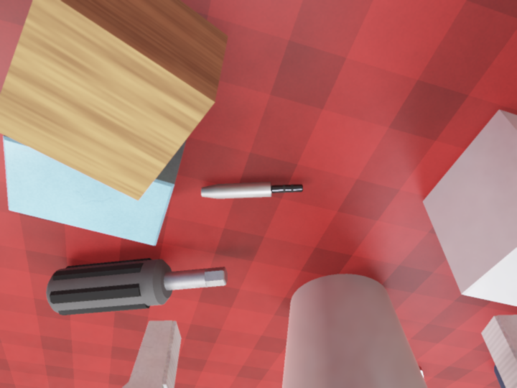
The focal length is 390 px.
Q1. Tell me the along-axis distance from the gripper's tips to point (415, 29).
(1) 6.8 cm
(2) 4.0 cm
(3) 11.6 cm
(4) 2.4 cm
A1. 1

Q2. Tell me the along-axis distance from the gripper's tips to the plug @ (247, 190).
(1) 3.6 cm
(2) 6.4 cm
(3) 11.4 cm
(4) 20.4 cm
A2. 2

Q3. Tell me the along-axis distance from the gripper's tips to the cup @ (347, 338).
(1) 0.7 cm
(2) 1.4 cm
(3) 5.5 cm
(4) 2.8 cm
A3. 4

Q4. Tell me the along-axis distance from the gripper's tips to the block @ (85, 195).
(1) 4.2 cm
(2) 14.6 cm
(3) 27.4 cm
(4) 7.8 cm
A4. 1

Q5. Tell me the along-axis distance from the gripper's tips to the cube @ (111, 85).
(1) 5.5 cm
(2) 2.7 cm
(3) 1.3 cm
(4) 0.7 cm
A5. 2

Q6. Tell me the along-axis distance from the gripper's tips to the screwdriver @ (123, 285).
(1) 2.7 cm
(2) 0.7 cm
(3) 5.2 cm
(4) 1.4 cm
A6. 3

